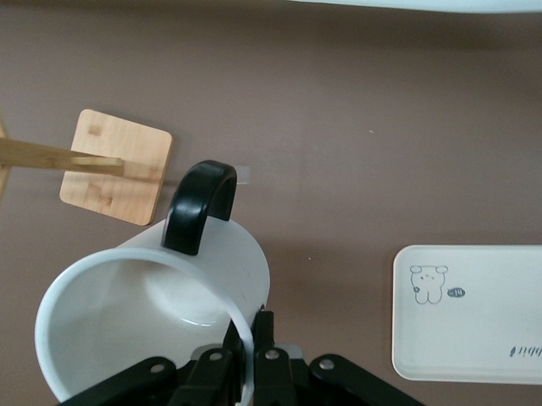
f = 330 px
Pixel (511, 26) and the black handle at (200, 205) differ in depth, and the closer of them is the black handle at (200, 205).
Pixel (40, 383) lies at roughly 22 inches from the camera.
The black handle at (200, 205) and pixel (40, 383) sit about 25 inches from each other.
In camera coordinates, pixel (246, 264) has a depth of 6 inches.
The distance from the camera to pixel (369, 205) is 21 inches.
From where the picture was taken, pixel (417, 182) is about 20 inches away.
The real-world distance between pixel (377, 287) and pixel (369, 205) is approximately 5 inches.
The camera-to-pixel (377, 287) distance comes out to 21 inches.
